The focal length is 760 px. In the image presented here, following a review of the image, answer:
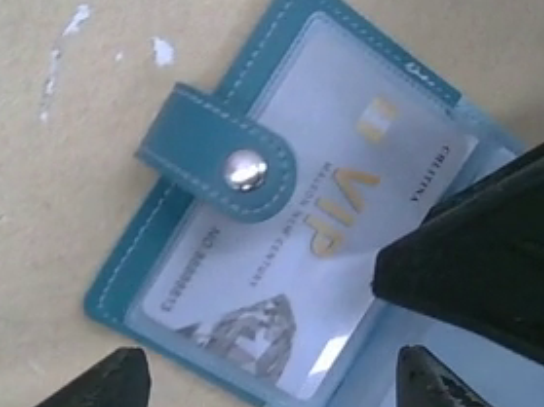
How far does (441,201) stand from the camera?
20.9 cm

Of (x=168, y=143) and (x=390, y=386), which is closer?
(x=168, y=143)

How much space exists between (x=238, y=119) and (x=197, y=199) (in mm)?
28

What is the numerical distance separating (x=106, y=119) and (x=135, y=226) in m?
0.03

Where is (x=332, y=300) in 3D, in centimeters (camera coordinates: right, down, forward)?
(1.7, 2.7, 20.5)

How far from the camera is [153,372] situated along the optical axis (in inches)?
8.11

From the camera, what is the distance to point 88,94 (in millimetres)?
194

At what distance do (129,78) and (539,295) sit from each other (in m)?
0.11

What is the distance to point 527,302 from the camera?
0.17 metres

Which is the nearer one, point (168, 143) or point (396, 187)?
point (168, 143)

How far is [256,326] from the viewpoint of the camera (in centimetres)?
20.4

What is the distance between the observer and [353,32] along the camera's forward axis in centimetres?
20.1

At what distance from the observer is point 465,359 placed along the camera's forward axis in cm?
21.5

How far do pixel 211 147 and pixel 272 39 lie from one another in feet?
0.12

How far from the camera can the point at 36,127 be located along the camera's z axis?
0.19 metres

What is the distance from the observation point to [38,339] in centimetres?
19.8

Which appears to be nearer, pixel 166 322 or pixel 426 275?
pixel 426 275

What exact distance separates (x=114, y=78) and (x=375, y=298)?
9.0 cm

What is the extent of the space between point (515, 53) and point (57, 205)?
0.441 ft

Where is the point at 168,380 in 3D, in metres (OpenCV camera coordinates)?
(-0.028, 0.049, 0.207)

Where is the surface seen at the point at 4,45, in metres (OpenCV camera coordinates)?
(-0.064, -0.038, 0.188)
